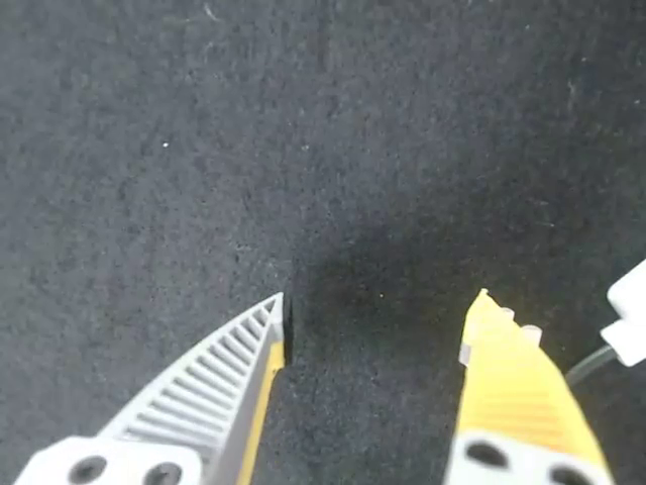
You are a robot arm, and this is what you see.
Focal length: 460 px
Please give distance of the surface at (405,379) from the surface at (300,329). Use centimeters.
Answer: Somewhere around 3.5 centimeters.
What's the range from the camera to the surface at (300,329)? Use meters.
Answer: I'd estimate 0.138 meters.
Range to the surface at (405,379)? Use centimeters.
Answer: Around 14.0 centimeters.
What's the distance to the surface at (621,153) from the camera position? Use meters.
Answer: About 0.125 meters from the camera.
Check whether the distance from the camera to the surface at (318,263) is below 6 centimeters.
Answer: no
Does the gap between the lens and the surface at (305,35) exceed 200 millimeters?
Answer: no
